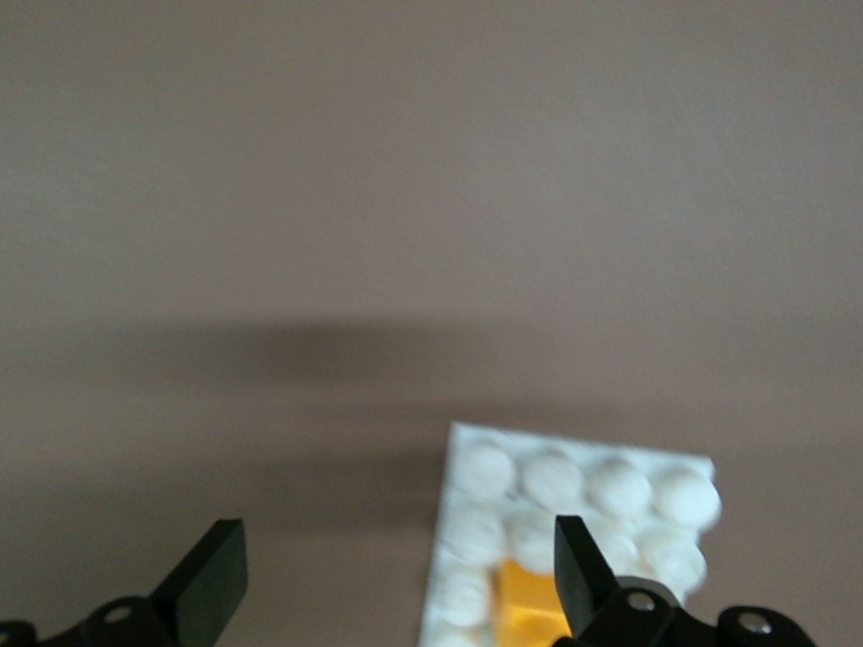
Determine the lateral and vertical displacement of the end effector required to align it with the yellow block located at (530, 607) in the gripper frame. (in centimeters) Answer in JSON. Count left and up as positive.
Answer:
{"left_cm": -5.3, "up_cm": -6.8}
